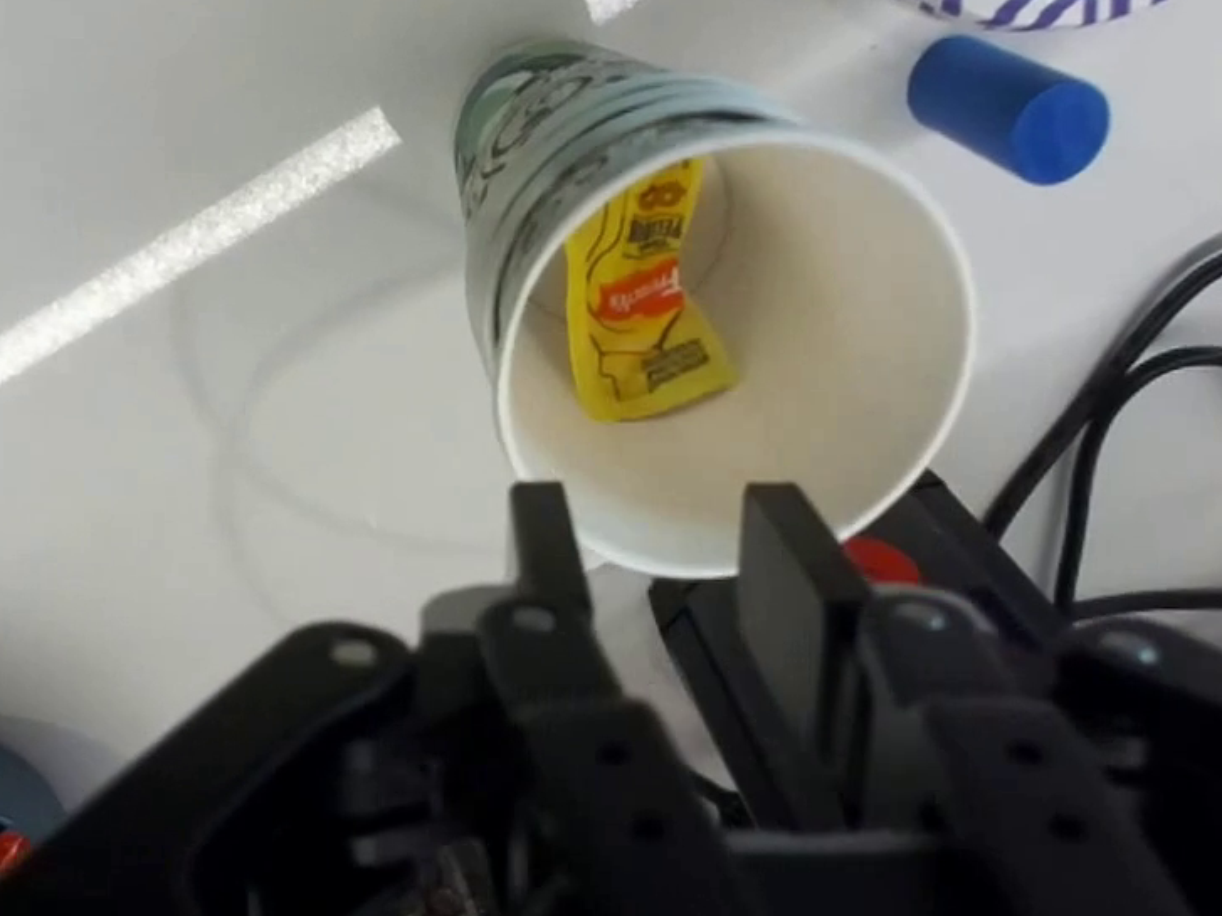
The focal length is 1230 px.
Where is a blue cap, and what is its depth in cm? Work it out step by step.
Location: (997, 101)
Endpoints: (913, 72), (1100, 149)
Apparent size = √((1100 - 913)² + (149 - 72)²) = 202 px
Real size ≈ 6.1 cm
Distance = focal length · real size / apparent size = 1230 · 6.1 / 202 = 37.1 cm
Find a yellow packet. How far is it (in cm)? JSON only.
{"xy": [646, 348], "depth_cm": 31.3}
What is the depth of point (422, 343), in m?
0.403
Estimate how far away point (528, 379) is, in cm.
29.3
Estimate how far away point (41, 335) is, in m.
0.384
